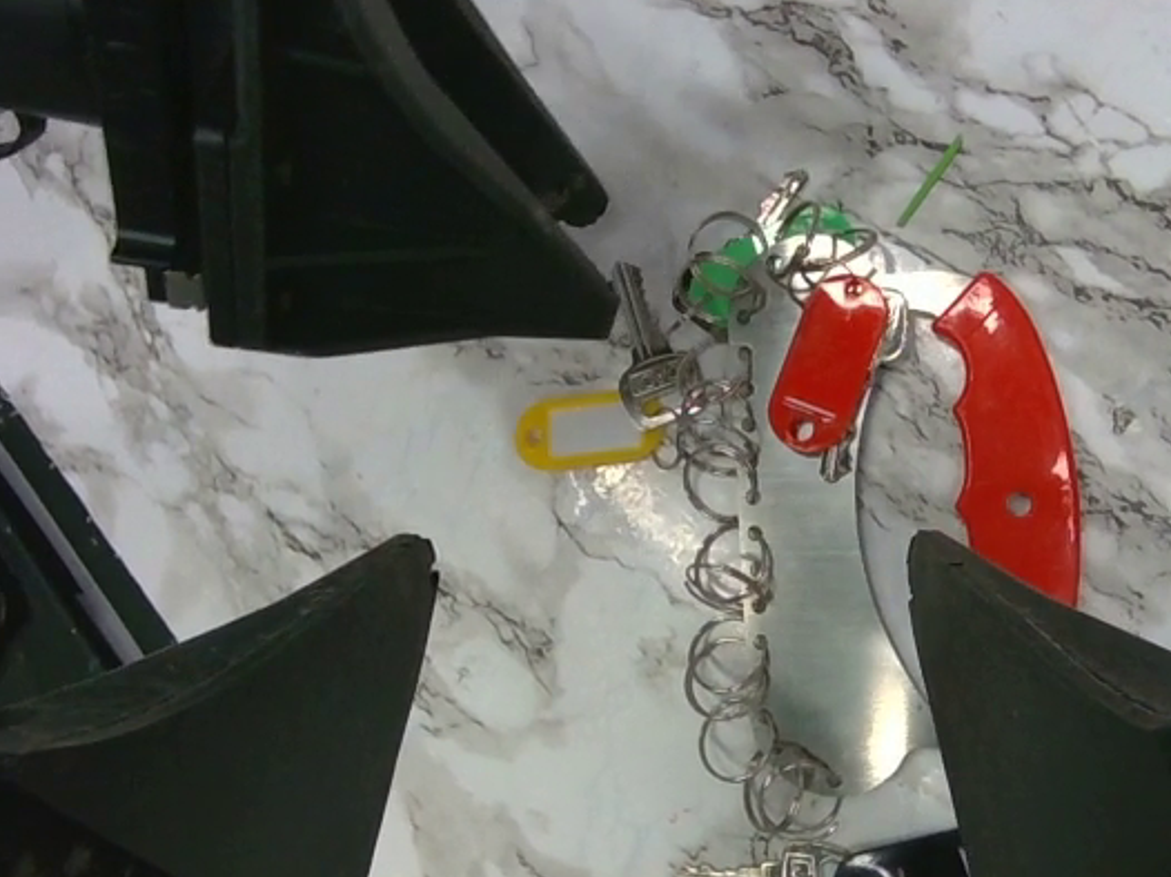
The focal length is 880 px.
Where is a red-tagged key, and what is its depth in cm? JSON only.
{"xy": [831, 361], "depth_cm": 23.1}
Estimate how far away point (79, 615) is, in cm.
35.4
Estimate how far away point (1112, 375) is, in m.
0.217
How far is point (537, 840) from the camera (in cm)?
26.8
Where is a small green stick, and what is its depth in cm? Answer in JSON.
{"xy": [933, 176], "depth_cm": 23.4}
